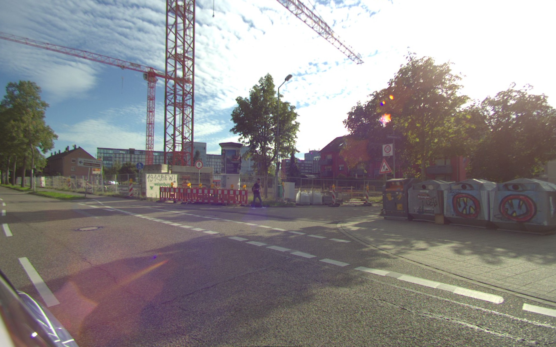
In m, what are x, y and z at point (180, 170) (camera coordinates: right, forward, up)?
(-8.08, 25.16, 0.18)

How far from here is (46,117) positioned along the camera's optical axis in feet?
156

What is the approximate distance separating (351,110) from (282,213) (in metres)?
17.0

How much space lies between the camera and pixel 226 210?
48.7 feet

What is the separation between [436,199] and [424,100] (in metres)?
4.54

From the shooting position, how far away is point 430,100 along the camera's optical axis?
12.3 metres

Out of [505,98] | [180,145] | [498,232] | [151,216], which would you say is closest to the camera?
[498,232]

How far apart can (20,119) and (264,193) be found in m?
44.5

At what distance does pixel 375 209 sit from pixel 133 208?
561 inches

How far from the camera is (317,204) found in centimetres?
2252

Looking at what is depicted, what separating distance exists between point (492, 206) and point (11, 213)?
59.4 feet

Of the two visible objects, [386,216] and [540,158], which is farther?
[540,158]

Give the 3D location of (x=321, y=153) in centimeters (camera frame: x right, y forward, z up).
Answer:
(1224, 7456, 489)

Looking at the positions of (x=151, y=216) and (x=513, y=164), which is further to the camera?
(x=513, y=164)

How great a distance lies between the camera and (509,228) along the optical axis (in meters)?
9.00

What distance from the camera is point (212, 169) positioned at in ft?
93.5

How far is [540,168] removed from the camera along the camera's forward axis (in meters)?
18.5

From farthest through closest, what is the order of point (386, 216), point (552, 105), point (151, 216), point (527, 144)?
point (527, 144) → point (552, 105) → point (386, 216) → point (151, 216)

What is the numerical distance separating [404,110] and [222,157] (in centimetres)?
1196

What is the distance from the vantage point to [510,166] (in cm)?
1708

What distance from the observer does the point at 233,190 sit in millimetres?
19295

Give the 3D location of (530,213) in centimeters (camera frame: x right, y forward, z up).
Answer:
(748, 841, -117)

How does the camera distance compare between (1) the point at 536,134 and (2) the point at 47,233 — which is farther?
(1) the point at 536,134
